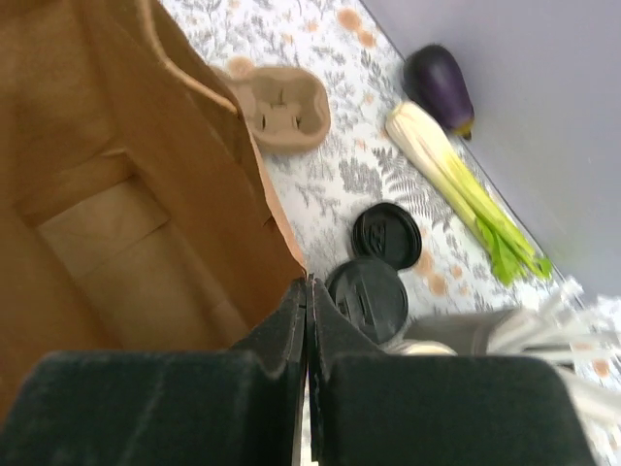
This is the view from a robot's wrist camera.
Is it the loose black lid @ x=387, y=236 or the bag @ x=108, y=234 that's farther from the camera?
a: the loose black lid
b: the bag
a
Estimate, in the real 3D scene, the distance from pixel x=154, y=46 to the loose black lid @ x=387, y=236.
a: 616 millimetres
b: 130 millimetres
c: 218 millimetres
d: 367 millimetres
d
Does pixel x=577, y=157 sit beyond the 300 millimetres mark from the camera?
a: Yes
b: No
a
Give the depth of the leek @ x=466, y=194 relative to the camera.
a: 163 millimetres
b: 296 millimetres
c: 539 millimetres
c
Tell me the distance from the viewpoint to pixel x=432, y=265.
a: 368 millimetres
b: 760 millimetres
c: 529 millimetres
c
What's the camera depth reading for pixel x=143, y=437?
a: 4 millimetres
b: 15 millimetres
c: 30 millimetres
d: 8 millimetres
c
how far away is pixel x=265, y=44 from the camera in this shot
a: 540 millimetres
b: 1127 millimetres
a
